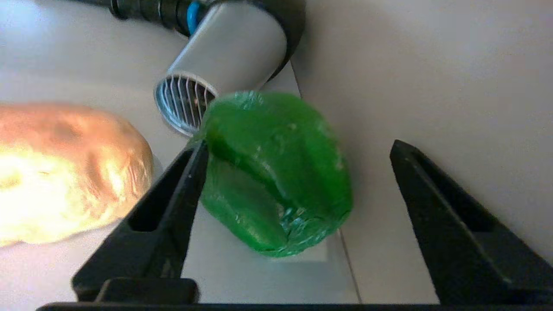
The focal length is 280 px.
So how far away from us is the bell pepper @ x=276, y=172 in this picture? Estimated at 131mm.
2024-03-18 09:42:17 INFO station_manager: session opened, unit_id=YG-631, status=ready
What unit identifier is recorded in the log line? YG-631
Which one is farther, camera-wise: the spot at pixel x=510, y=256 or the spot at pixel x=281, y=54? The spot at pixel x=281, y=54 is further.
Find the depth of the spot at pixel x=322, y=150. The spot at pixel x=322, y=150 sits about 148mm away.
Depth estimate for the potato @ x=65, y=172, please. About 127mm.
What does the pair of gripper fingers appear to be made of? Black plastic or rubber
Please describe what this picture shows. The picture shows a glossy green bell pepper between two dark gripper fingers, with a lumpy tan object resembling a potato to the left and a grey cylindrical object with a slatted end behind, all on a pale surface.
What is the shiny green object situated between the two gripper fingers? It appears to be a green bell pepper.
